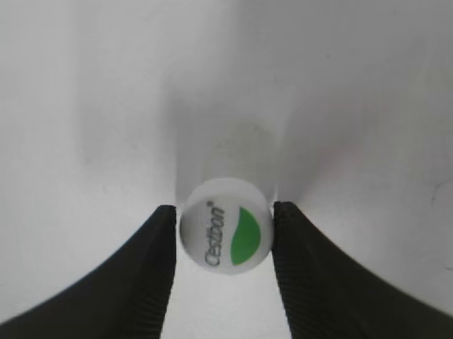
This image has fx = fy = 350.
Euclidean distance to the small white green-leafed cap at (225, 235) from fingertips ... 0.013 m
